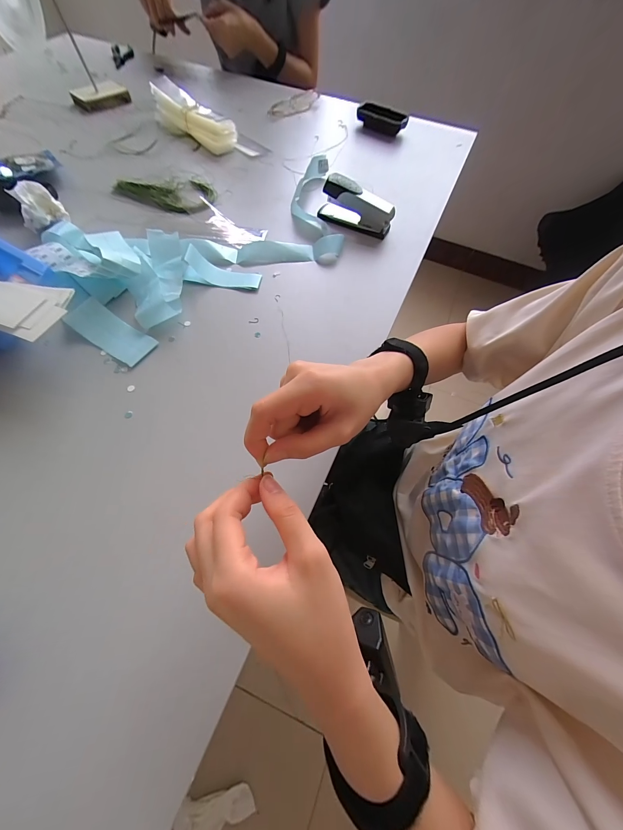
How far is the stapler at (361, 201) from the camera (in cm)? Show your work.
Edge pixels: (322, 190), (395, 215)
Real size ≈ 12.3 cm
Size in pixels = √((395 − 322)² + (215 − 190)²) = 77 px
Focal length ≈ 290 px
Depth = focal length × real size ÷ size in pixels = 290 × 12.3 ÷ 77 = 46.3 cm
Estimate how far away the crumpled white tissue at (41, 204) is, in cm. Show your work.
Edge pixels: (23, 180), (50, 227)
Real size ≈ 7.7 cm
Size in pixels = √((50 − 23)² + (227 − 180)²) = 54 px
Depth = focal length × real size ÷ size in pixels = 290 × 7.7 ÷ 54 = 41.4 cm
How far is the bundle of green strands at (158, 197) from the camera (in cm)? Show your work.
Edge pixels: (113, 192), (216, 192)
Real size ≈ 17.9 cm
Size in pixels = 216 − 113 = 103 px
Depth = focal length × real size ÷ size in pixels = 290 × 17.9 ÷ 103 = 50.4 cm
